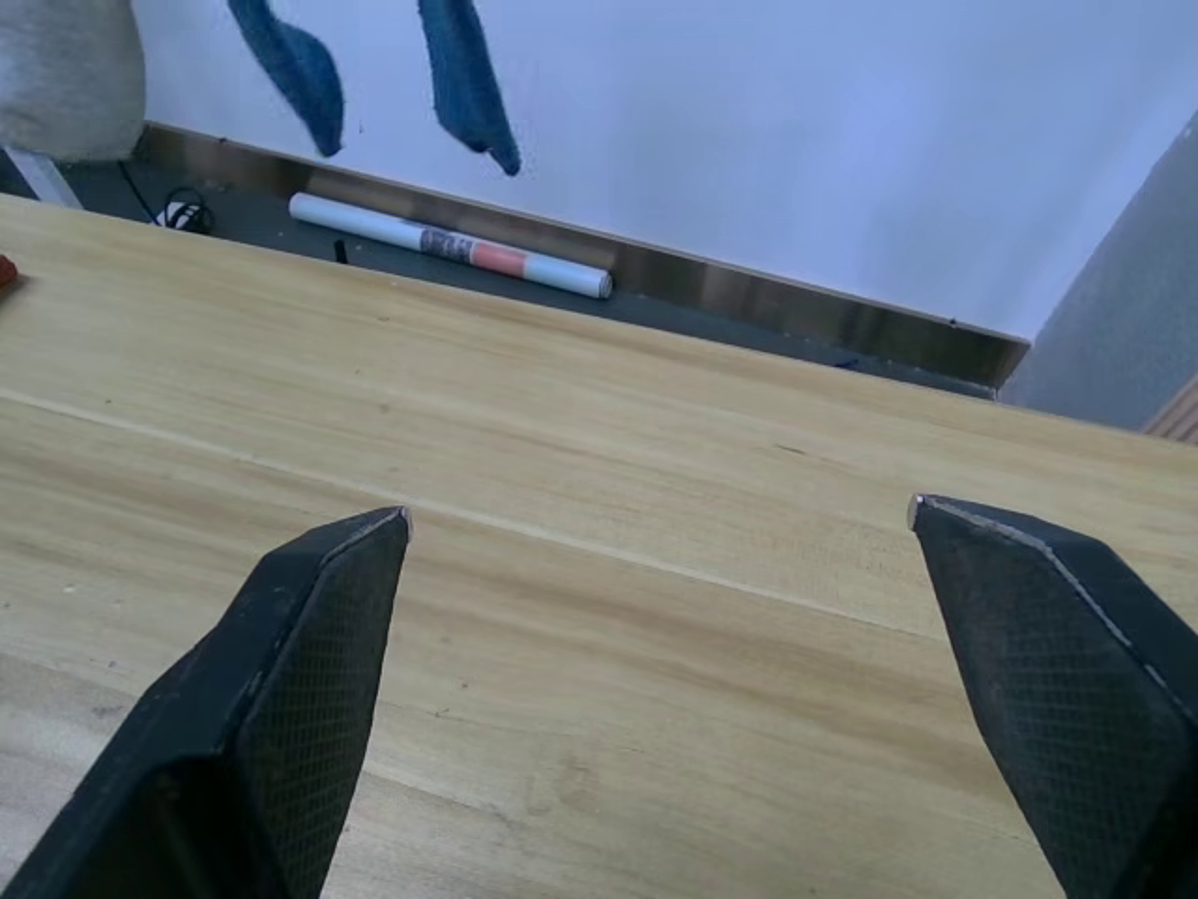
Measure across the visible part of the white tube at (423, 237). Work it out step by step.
Actual size ≈ 57.5 cm
Edge pixels: (291, 204), (610, 286)
Apparent size = sqrt((610 - 291)^2 + (286 - 204)^2) = 329 px
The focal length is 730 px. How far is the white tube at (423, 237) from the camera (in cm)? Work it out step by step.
Distance from the camera = focal length * actual size / apparent size = 730 * 57.5 / 329 = 127.6 cm
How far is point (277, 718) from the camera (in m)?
0.063
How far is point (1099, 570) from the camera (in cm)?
7.2
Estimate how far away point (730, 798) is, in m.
0.190
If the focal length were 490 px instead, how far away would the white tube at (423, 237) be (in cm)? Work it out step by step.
Distance from the camera = focal length * actual size / apparent size = 490 * 57.5 / 329 = 85.6 cm
